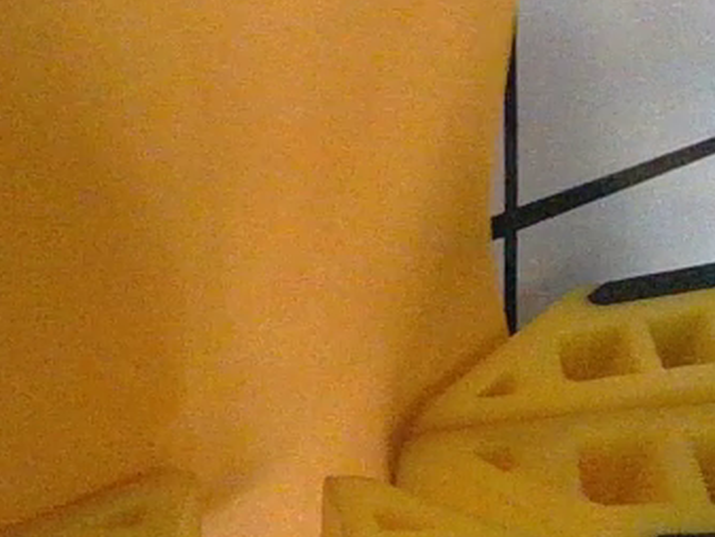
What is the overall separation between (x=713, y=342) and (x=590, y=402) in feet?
0.065

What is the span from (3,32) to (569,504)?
83mm

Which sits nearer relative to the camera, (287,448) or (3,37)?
(3,37)

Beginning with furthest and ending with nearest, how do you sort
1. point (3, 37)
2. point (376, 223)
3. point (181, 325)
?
point (376, 223), point (181, 325), point (3, 37)

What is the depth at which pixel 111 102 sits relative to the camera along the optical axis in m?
0.078

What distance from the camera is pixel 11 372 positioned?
0.248ft

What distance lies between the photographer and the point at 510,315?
0.147m

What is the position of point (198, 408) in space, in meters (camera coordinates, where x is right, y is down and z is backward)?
(-0.018, 0.016, -0.095)

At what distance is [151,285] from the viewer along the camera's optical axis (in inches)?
3.39

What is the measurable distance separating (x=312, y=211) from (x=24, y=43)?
43 mm

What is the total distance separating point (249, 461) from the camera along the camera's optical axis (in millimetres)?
104

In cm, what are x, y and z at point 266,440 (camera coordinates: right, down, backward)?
(-1.2, 2.1, -10.6)

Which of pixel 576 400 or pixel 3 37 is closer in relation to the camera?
pixel 3 37

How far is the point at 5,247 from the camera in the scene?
0.072m

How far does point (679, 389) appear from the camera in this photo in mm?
117

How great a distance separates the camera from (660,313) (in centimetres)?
13.2

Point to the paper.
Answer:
(98,119)

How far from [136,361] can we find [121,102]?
0.027 metres
